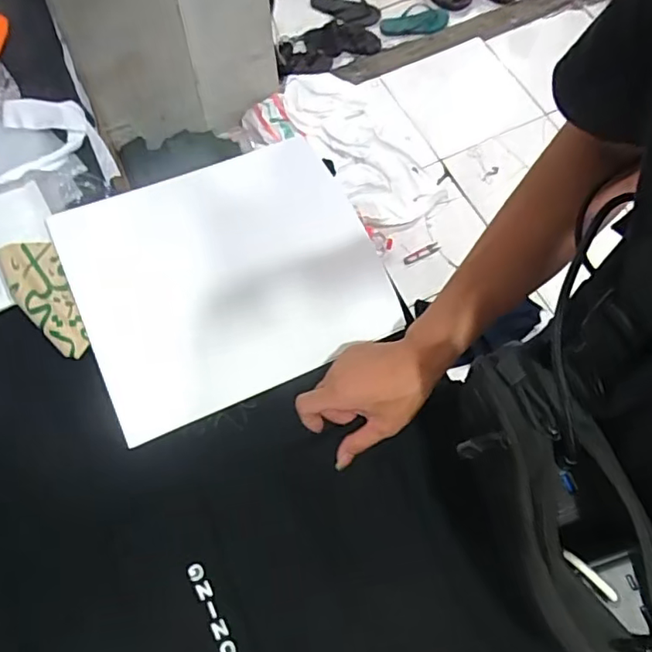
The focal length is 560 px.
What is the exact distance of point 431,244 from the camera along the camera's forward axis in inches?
62.68

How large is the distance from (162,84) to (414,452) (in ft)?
4.19

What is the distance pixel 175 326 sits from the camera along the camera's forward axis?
24.65 inches

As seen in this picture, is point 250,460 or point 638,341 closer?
point 638,341

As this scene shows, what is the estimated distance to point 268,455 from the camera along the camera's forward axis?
1.920ft

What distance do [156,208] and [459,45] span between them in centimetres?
159.2

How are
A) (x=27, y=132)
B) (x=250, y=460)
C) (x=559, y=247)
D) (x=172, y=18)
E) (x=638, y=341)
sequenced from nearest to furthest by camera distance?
(x=638, y=341), (x=559, y=247), (x=250, y=460), (x=27, y=132), (x=172, y=18)

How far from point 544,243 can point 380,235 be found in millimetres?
1111

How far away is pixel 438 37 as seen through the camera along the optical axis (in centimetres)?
194.3

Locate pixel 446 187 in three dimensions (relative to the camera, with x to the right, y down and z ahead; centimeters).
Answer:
(35.1, -39.8, 166.9)

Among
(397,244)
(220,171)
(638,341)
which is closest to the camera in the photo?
(638,341)

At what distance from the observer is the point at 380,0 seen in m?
2.08

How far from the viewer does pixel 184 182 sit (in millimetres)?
672

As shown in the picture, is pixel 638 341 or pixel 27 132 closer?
pixel 638 341

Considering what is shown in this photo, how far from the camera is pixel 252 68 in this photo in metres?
1.61

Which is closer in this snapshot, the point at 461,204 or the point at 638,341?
the point at 638,341

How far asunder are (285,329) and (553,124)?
1436 millimetres

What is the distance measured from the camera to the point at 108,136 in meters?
1.48

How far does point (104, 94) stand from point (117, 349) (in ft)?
3.40

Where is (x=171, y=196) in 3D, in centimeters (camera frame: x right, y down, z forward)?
(-18.1, -15.0, 67.0)

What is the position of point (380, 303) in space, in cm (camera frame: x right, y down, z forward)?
(6.2, -2.3, 63.7)

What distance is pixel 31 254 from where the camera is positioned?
0.63m

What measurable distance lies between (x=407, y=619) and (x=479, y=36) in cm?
188.9
